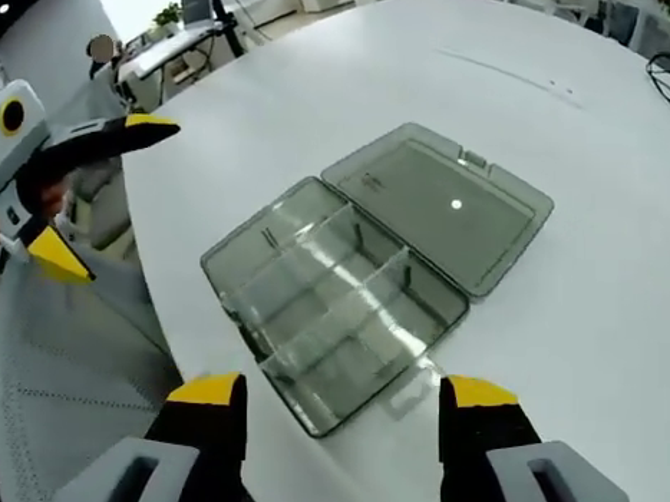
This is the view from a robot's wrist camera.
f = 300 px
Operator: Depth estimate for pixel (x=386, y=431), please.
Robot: ~16.9 cm
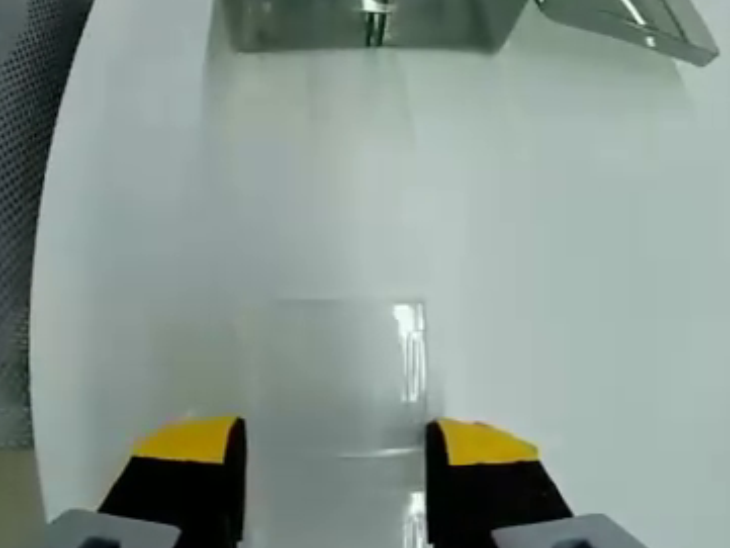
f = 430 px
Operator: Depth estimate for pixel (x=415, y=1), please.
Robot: ~12.4 cm
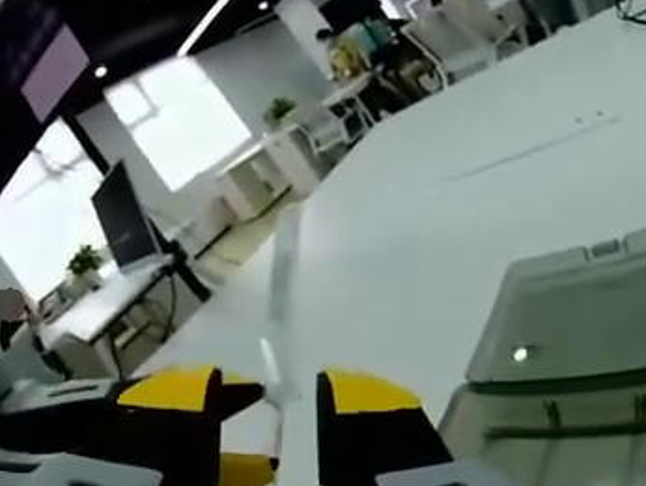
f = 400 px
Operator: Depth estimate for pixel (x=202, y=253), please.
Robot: ~472.6 cm
